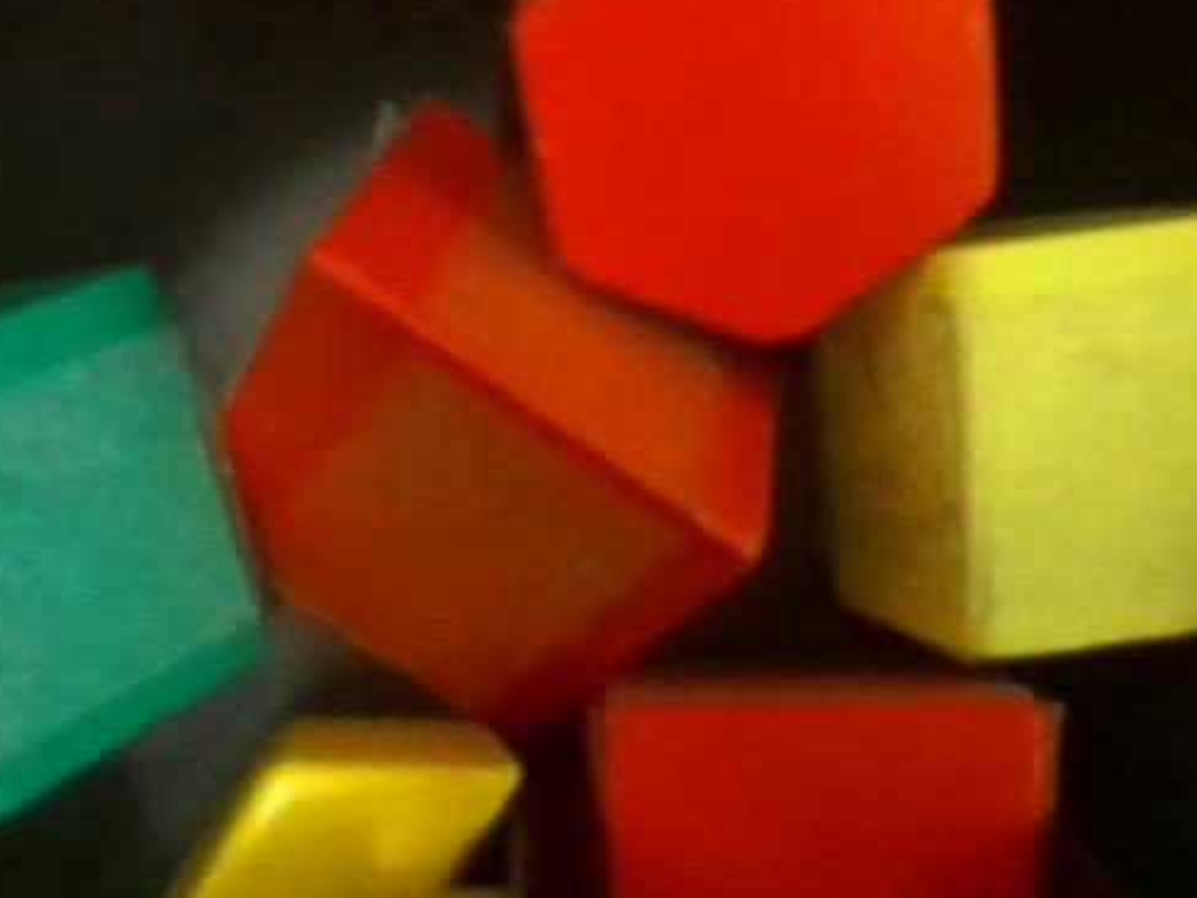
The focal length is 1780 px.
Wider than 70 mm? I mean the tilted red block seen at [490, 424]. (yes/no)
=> no
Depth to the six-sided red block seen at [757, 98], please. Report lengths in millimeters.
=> 126
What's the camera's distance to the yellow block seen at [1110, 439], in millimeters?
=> 134
